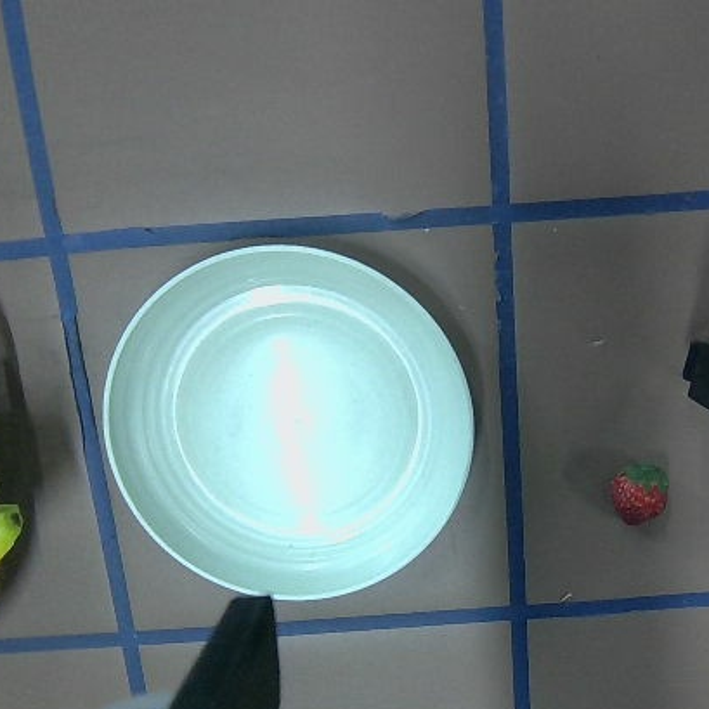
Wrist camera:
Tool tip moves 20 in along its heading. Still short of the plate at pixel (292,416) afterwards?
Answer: nope
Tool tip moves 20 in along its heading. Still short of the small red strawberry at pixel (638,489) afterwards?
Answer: nope
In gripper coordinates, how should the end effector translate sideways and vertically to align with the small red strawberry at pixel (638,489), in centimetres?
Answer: 8.0 cm to the right and 6.3 cm down
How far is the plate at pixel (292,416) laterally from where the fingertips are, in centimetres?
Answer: 11.2 cm to the left
